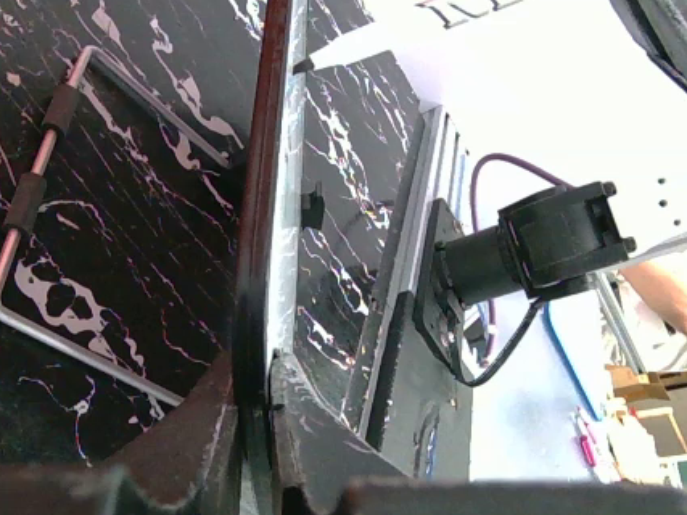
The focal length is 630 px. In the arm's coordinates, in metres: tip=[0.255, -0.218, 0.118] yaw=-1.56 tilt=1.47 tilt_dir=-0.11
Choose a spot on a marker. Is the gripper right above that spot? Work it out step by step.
Marker: pixel (468, 4)
Going straight down, the gripper lands at: (7, 453)
Gap right in the image ≈ 0.018 m
Gap up in the image ≈ 0.100 m
Image right, in the arm's axes = (cos(yaw), sin(yaw)) = (cos(-1.56), sin(-1.56)) = (0.011, -1.000)
Image up, in the arm's axes = (-sin(yaw), cos(yaw)) = (1.000, 0.011)
Move = gap right × image right + gap up × image up = 0.018 × (0.011, -1.000) + 0.100 × (1.000, 0.011) = (0.100, -0.017) m
New position = tip + move = (0.255, -0.218) + (0.100, -0.017) = (0.355, -0.235) m
Distance to move = √(0.100² + (-0.017)²) = 0.101 m
Lined up (within 0.02 m)? 0.101 ≥ 0.02, so no
